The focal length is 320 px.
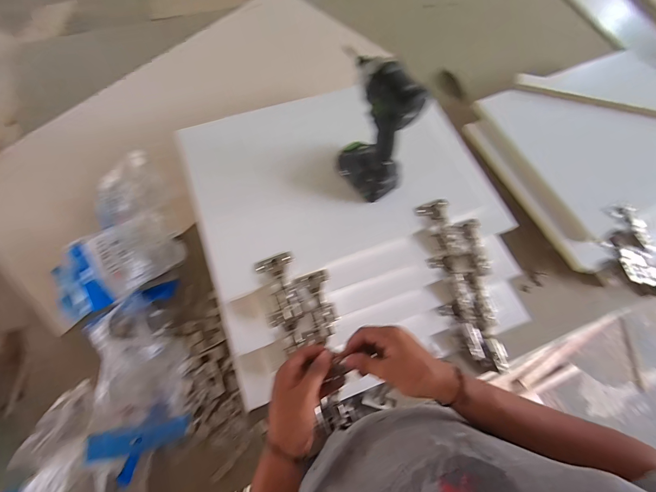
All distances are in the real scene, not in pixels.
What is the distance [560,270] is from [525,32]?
3.143 ft

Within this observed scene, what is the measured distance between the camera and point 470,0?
92.7 centimetres

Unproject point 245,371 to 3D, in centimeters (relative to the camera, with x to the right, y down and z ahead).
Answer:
(-14.5, 22.2, 55.6)

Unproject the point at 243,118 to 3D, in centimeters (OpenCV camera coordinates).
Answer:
(-16.4, -24.7, 61.3)

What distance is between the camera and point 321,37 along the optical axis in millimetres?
1107

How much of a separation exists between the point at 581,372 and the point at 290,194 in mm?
1520

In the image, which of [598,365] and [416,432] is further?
[598,365]

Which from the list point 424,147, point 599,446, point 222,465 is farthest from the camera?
point 424,147

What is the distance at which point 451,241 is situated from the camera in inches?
23.50

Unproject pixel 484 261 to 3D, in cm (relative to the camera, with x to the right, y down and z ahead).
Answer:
(29.7, 3.0, 59.8)

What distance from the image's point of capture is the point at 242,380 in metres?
0.555

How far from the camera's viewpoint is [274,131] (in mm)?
630

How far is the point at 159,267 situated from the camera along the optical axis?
59.6cm

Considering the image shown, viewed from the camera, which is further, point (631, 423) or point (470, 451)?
point (631, 423)

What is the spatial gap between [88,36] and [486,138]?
1.395m

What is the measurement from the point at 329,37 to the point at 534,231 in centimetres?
92.2

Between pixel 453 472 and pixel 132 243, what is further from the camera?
pixel 132 243

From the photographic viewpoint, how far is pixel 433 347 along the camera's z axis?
0.605 meters

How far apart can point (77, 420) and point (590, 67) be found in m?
1.629

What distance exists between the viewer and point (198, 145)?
58.7 centimetres

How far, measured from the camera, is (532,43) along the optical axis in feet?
3.756

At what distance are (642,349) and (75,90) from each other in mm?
2605

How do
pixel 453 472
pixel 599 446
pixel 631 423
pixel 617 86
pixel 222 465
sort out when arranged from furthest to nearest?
pixel 631 423
pixel 617 86
pixel 222 465
pixel 599 446
pixel 453 472
